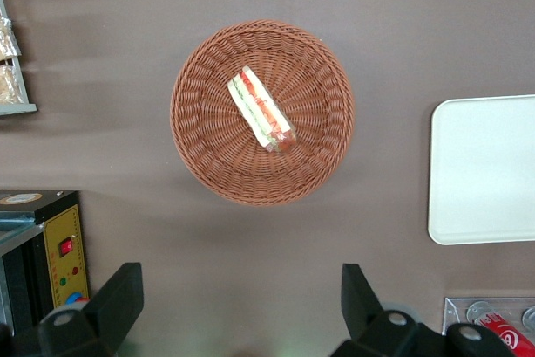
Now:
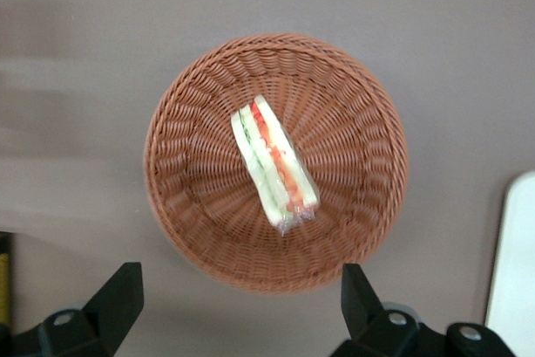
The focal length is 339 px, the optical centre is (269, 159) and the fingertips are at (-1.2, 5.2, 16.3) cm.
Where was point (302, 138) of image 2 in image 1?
[280, 93]
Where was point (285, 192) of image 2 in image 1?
[269, 125]
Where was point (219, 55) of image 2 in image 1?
[214, 40]
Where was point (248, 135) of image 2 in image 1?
[241, 94]
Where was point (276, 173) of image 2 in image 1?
[262, 115]
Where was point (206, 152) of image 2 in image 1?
[213, 112]
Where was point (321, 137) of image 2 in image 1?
[293, 91]
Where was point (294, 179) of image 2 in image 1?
[274, 117]
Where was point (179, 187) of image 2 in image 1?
[196, 139]
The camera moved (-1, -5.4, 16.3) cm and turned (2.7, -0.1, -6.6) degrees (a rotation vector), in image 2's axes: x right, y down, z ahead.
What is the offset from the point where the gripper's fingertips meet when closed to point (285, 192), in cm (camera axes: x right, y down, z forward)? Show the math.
Same point in image 1: (269, 125)
Lens distortion: small
Without the rotation = (269, 125) rotated by (-2.7, 0.1, 6.6) degrees = (273, 141)
Parallax in y = 141 - 192 = -51 px
Pixels from centre = 141 - 159 = -18 px
Depth = (focal length × move down - pixels from centre × move ahead) / parallax = (339 × (-5.4) - (-18) × 16.3) / (-51) = (-1830.6 - (-293.4)) / (-51) = -1537.2 / (-51) = 30.1 cm
Right of the camera = (x - centre x) × depth / focal length = (285 - 269) × 30.1 / 339 = 1.4 cm
Down from the camera = (y - centre y) × depth / focal length = (192 - 159) × 30.1 / 339 = 2.9 cm
From the fingertips = (right, down, depth) - fingertips = (1.4, 2.9, 30.1) - (-1.2, 5.2, 16.3) = (2.6, -2.3, 13.8) cm
Is that point where the fingertips would close? no
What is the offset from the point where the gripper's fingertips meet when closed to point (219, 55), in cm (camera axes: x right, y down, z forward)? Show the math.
Same point in image 1: (214, 40)
Lens distortion: small
Without the rotation = (214, 40) rotated by (-2.7, 0.1, 6.6) degrees = (228, 52)
Parallax in x = 228 - 219 = 9 px, too small to triangulate
Depth ≈ 35.6 cm
Right of the camera ≈ -5.4 cm
Down from the camera ≈ -11.0 cm
From the fingertips = (right, down, depth) - fingertips = (-5.4, -11.0, 35.6) - (-1.2, 5.2, 16.3) = (-4.2, -16.2, 19.3) cm
Is that point where the fingertips would close? no
